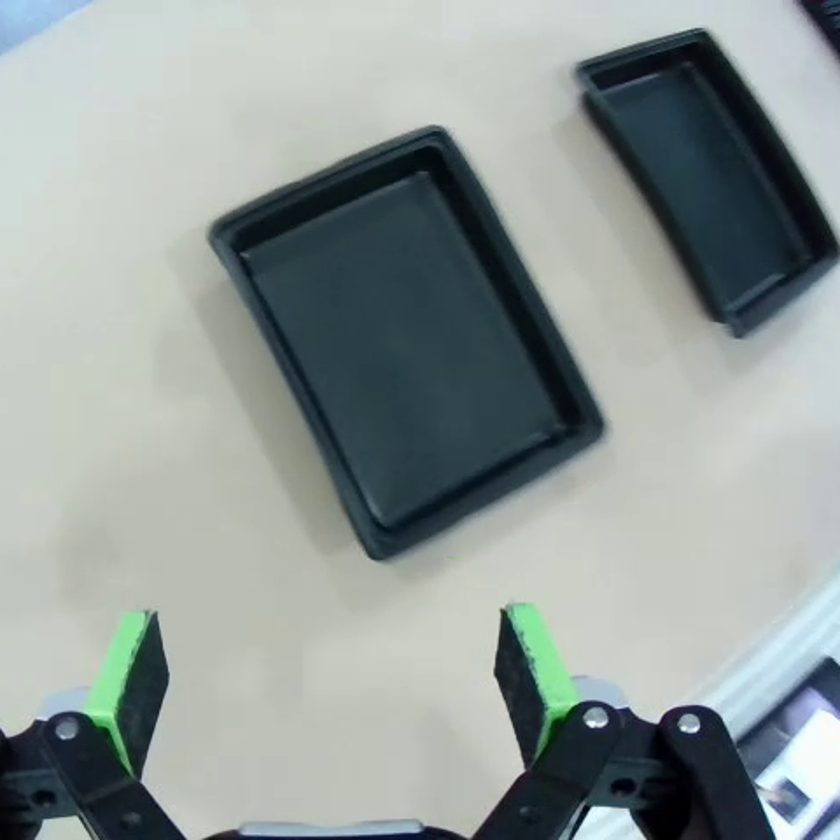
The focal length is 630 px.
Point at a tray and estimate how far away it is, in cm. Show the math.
Location: (384, 280)
Edge pixels: (326, 170), (492, 500)
Apparent size = √((492 - 326)² + (500 - 170)²) = 369 px
True size ≈ 18.6 cm
Depth = focal length × true size / apparent size = 630 × 18.6 / 369 = 31.8 cm
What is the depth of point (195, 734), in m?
0.32
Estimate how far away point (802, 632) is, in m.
0.48
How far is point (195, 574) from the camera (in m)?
0.32
